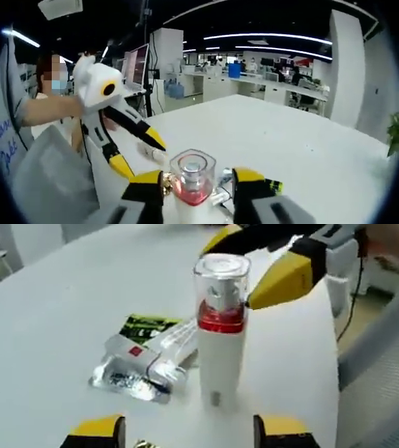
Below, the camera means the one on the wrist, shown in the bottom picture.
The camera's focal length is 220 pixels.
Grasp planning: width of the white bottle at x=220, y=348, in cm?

3.6cm.

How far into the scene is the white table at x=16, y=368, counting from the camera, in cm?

30.6cm.

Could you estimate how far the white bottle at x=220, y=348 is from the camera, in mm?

174mm.

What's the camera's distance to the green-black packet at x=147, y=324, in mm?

366mm.

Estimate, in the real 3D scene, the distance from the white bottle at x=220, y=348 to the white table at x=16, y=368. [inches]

14.1in.

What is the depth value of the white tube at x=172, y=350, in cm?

28.6cm.

